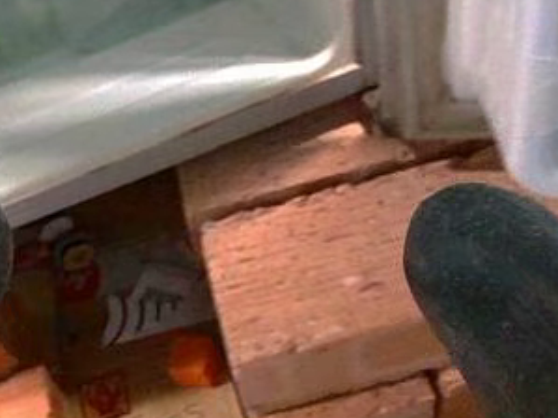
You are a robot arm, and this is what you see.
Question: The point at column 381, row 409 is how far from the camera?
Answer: 0.436 m

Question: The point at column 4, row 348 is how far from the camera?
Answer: 0.514 m

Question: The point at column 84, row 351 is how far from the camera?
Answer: 0.604 m

